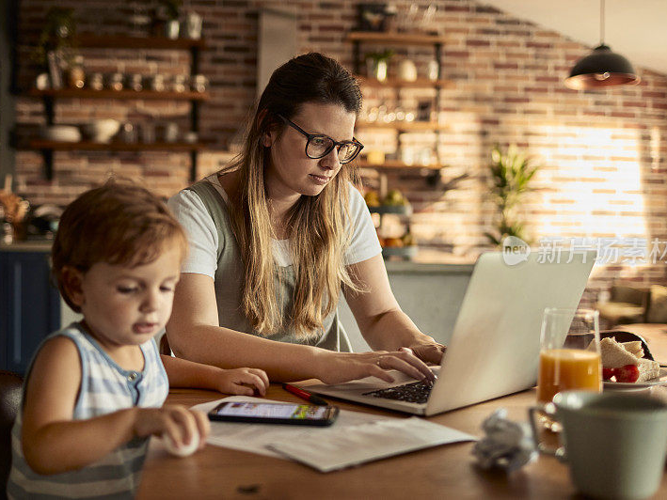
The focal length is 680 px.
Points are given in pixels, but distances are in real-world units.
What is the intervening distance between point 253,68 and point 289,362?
4.85 m

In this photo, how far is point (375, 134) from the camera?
581 cm

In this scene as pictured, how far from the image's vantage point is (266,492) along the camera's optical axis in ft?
2.21

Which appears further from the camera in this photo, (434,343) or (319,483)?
(434,343)

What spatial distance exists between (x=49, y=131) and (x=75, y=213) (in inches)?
191

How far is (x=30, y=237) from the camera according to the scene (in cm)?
477

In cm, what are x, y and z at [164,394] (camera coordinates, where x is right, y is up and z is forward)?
(-25, -21, 101)

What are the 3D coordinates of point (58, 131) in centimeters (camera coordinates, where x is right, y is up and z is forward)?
(-212, 92, 529)

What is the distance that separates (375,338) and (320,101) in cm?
59

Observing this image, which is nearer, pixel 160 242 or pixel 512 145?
pixel 160 242

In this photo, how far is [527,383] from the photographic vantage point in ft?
3.81

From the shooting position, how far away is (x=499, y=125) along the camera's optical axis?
5.95 metres

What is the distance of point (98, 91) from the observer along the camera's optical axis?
5.32 meters

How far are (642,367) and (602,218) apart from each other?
5.25 meters

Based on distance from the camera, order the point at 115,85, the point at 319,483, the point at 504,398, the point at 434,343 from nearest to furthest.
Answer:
the point at 319,483
the point at 504,398
the point at 434,343
the point at 115,85

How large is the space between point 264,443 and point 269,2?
5.47 metres

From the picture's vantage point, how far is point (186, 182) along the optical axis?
5.66 m

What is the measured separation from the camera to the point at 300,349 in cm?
122

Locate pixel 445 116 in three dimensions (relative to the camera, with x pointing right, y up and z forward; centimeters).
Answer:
(97, 116, 591)

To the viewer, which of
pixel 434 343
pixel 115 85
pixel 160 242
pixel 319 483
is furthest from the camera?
pixel 115 85

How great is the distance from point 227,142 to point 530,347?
192 inches

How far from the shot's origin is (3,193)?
480cm

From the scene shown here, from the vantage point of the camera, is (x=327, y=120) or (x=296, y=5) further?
(x=296, y=5)
